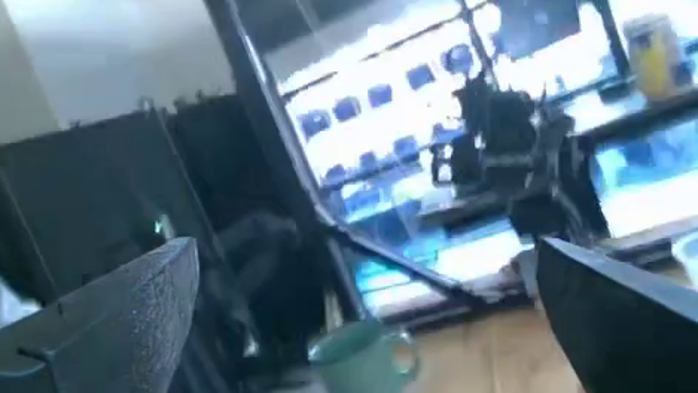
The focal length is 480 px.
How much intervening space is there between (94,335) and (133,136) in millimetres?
707

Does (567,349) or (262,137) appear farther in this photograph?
(262,137)

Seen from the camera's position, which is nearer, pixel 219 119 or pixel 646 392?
pixel 646 392

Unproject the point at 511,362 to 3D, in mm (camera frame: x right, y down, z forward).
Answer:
(172, 176, 530)

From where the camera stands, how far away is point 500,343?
57.0 centimetres

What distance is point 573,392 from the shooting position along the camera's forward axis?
0.46m

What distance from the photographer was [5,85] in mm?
1420

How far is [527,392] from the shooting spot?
0.48 metres

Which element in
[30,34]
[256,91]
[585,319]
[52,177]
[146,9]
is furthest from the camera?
[146,9]

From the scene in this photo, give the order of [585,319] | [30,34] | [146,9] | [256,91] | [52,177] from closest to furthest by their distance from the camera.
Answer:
[585,319] → [52,177] → [256,91] → [30,34] → [146,9]

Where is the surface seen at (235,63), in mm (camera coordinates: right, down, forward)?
(-174, -205, 730)

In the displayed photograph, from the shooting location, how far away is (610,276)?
0.287 ft

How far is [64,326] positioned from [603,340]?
8.8cm

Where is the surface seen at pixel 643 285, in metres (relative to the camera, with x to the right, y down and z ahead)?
(0.049, 0.015, 0.083)

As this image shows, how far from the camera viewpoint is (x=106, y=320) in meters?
0.07

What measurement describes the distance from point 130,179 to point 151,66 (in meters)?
0.98

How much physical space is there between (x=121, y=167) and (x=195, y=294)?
25.05 inches

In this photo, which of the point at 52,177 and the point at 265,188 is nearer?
the point at 52,177

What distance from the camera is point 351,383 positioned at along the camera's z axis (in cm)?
51.7

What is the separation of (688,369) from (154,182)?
2.335 feet

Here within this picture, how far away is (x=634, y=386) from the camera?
8.2 centimetres

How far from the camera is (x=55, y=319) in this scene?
68mm

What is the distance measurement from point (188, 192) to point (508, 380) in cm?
50.4
